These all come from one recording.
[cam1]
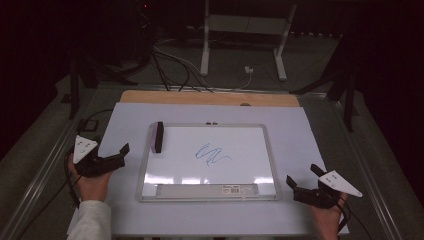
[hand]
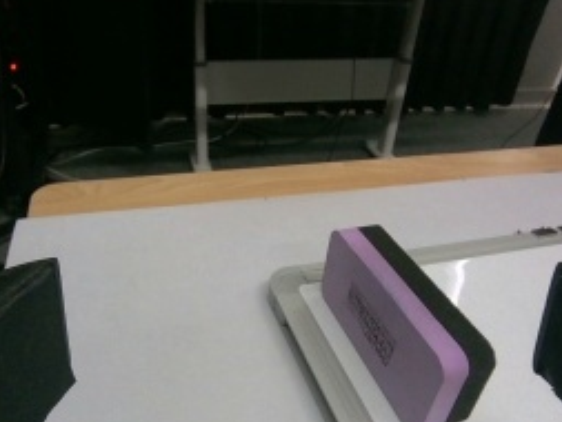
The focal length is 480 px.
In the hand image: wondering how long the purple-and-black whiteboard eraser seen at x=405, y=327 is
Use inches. Around 4 inches, longest side.
